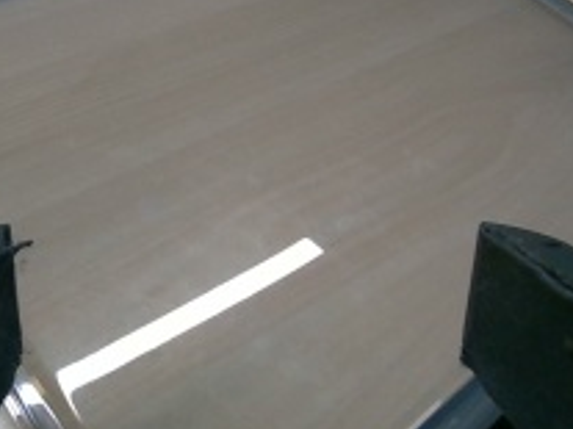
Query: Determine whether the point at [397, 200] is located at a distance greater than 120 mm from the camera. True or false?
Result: true
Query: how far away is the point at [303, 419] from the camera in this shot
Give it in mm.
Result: roughly 158 mm
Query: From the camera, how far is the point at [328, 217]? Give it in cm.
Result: roughly 20.2 cm
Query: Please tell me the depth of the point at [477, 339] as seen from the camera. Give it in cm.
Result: roughly 9.7 cm
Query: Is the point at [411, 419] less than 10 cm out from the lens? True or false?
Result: false
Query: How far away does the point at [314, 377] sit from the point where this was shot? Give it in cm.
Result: roughly 16.6 cm
